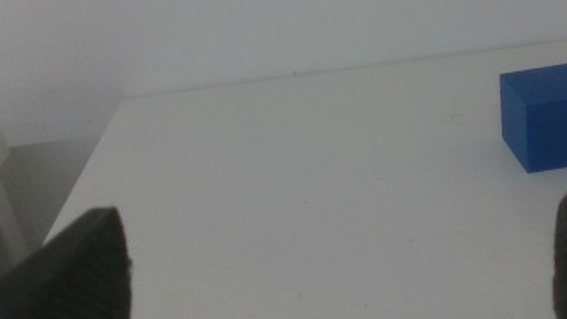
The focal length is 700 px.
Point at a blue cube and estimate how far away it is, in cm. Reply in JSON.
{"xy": [550, 96], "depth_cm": 42.6}
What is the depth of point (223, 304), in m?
0.370
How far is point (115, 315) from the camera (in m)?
0.112
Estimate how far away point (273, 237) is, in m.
0.416
